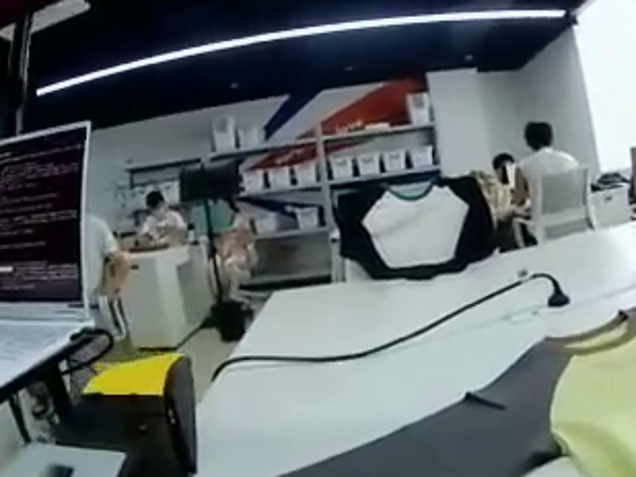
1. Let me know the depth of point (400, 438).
0.362 meters.
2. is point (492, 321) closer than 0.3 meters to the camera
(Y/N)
N
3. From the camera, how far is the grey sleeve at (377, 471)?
I'd say 0.319 meters.
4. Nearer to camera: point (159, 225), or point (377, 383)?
Point (377, 383) sits closer.
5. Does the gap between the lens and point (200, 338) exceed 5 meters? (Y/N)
N
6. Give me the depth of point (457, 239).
The depth is 1.247 meters.
